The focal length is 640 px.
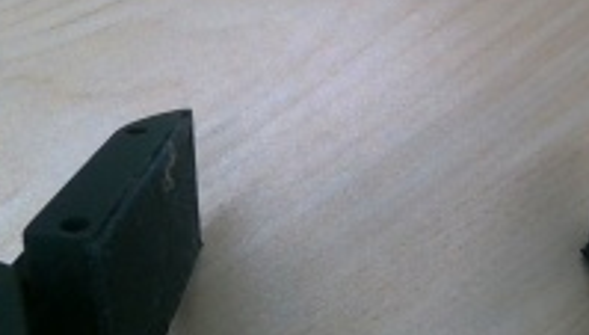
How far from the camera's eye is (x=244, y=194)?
0.111 meters

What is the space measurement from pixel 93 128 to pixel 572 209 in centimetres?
8.5

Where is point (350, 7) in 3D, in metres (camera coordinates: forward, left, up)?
(0.127, -0.012, 0.032)

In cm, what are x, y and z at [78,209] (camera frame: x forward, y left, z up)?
(7.1, 2.3, -0.4)

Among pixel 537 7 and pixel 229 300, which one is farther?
pixel 537 7

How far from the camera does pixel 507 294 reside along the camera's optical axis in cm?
10.0

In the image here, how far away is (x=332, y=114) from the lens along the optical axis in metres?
0.117

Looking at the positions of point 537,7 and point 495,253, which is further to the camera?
point 537,7

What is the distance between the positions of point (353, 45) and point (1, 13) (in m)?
0.072

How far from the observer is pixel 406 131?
11.4 centimetres

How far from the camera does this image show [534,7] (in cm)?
12.4

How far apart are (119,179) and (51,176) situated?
4.6 cm

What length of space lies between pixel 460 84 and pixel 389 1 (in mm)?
24

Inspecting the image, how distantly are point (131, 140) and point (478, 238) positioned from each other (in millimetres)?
57

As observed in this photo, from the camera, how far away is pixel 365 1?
12.8 centimetres

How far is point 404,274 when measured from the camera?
103 mm

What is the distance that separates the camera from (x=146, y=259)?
0.078 m

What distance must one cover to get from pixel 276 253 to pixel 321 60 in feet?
0.127

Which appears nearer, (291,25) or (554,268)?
(554,268)

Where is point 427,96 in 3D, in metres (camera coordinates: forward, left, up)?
(0.117, -0.025, 0.013)

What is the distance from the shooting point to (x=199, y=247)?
106 mm
